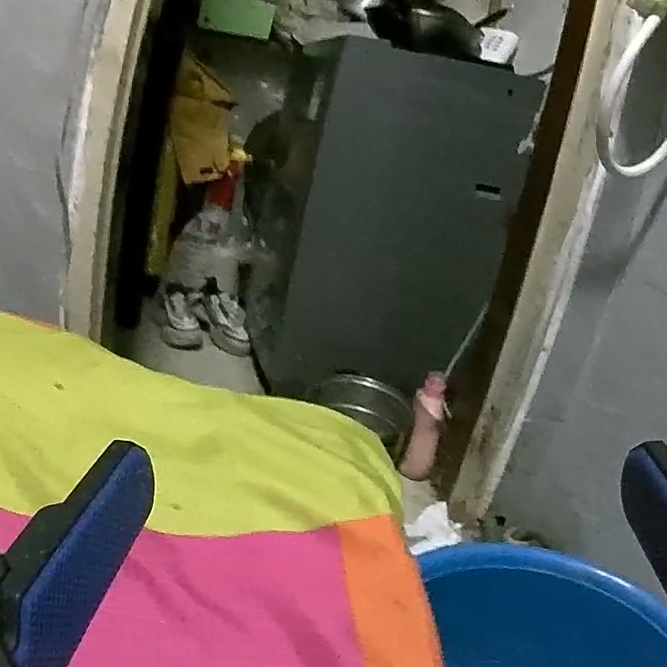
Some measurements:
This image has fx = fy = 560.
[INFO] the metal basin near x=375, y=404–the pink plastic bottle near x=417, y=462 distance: 151 millimeters
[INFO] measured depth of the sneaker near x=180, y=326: 1457 millimeters
